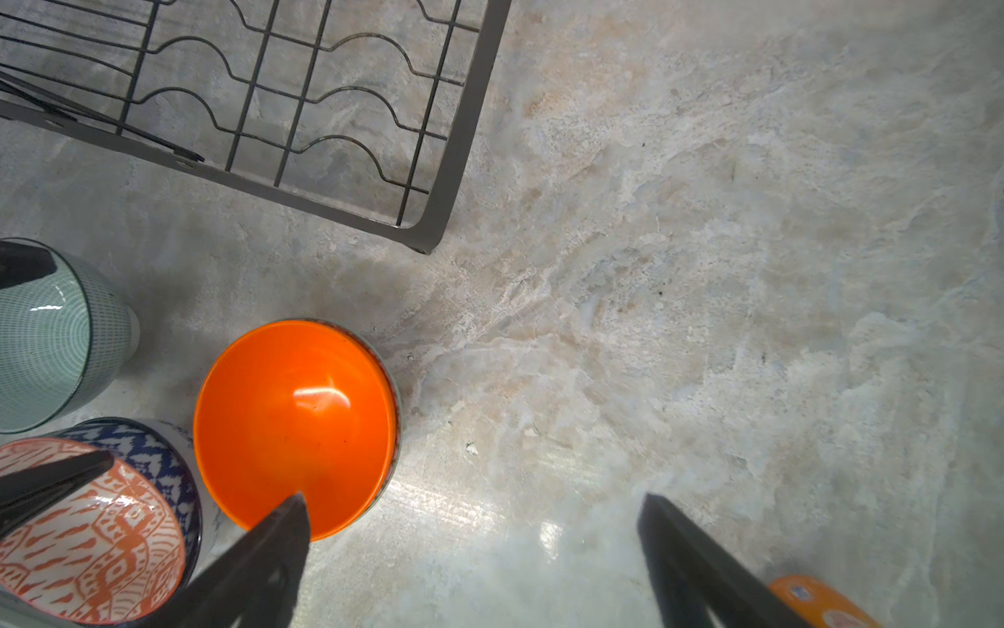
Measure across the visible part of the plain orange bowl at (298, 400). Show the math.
Physical size ≈ 11.7 cm
Edges: (196, 411), (398, 444)
Apparent size = √((398 − 196)² + (444 − 411)²) = 205 px
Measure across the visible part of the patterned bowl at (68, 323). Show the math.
Physical size ≈ 9.1 cm
Edges: (69, 256), (69, 411)
Apparent size = 411 − 256 = 155 px
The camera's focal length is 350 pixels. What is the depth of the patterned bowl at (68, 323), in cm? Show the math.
Depth = focal length × physical size ÷ apparent size = 350 × 9.1 ÷ 155 = 20.5 cm
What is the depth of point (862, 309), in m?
0.232
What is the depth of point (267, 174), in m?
0.268
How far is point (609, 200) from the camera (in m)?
0.248
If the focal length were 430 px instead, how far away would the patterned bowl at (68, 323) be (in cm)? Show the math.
Depth = focal length × physical size ÷ apparent size = 430 × 9.1 ÷ 155 = 25.2 cm
